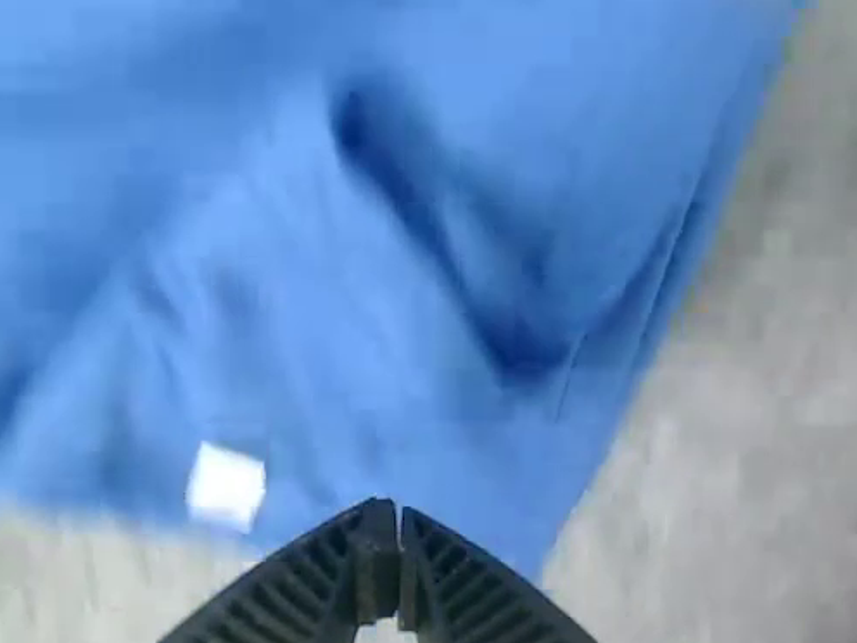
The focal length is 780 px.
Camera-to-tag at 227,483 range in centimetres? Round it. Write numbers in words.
eighteen centimetres
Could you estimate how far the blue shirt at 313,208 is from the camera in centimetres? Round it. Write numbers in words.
sixteen centimetres
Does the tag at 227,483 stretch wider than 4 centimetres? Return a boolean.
false
